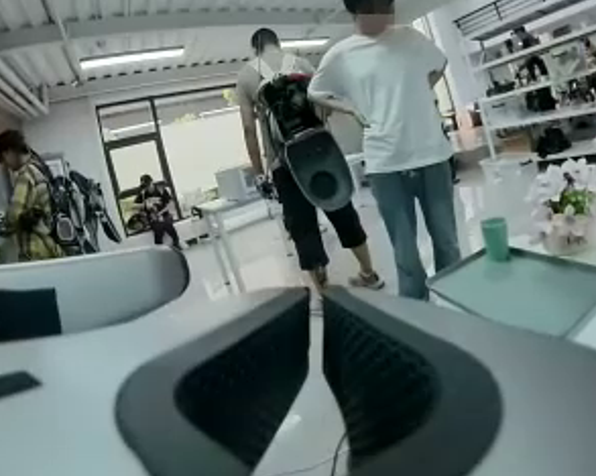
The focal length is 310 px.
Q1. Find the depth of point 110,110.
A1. 4.00m.

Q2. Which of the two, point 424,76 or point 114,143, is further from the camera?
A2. Point 114,143.

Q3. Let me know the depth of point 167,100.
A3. 4.22m.

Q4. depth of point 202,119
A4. 4.49m.

